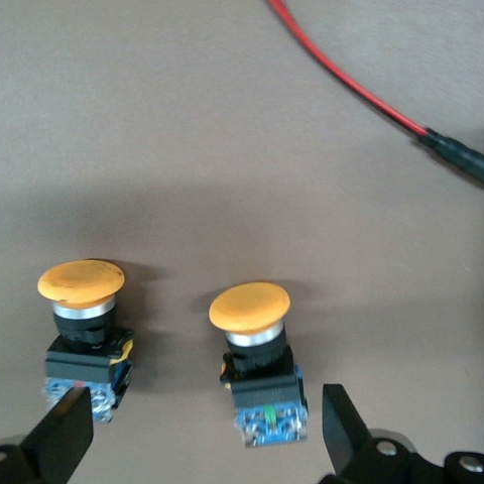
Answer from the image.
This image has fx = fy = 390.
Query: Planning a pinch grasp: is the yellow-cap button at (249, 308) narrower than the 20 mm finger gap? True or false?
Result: false
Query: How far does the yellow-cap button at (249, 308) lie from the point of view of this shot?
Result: around 18.1 cm
